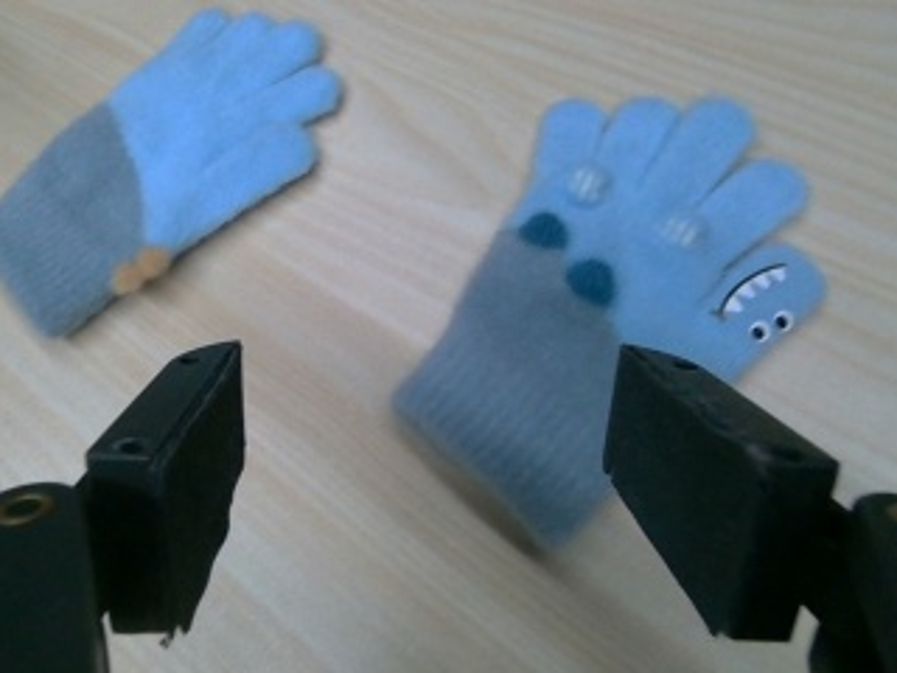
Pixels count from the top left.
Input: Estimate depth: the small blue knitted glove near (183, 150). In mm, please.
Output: 202 millimetres
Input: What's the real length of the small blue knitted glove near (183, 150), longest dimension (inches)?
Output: 5.2 inches
